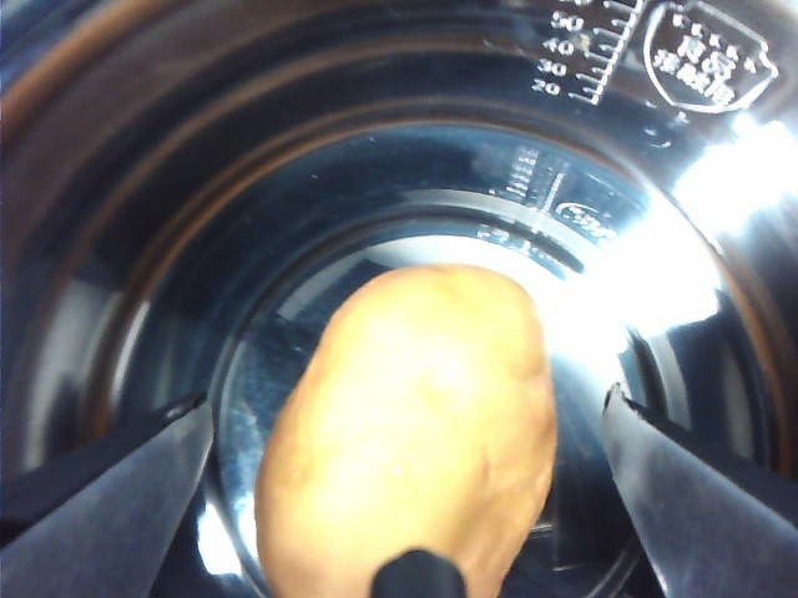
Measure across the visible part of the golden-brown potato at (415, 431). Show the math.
Real span ≈ 5.7 cm
Opposite edges: (272, 431), (556, 431)
Span in pixels = 556 - 272 = 284 px
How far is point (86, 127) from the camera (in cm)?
11.2
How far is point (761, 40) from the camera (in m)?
0.103
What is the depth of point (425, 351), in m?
0.104
